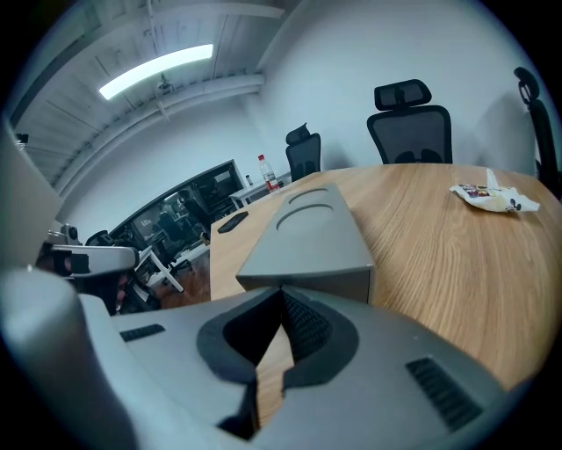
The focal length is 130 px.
- I need to know: is the surface at column 373, row 253 nearer the camera than the surface at column 174, row 187 is?
= yes
- I need to know: is the surface at column 277, row 162 over 1.3 meters from the camera?
= yes
- Point to the box.
= column 307, row 231
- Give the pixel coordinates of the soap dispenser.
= not in view
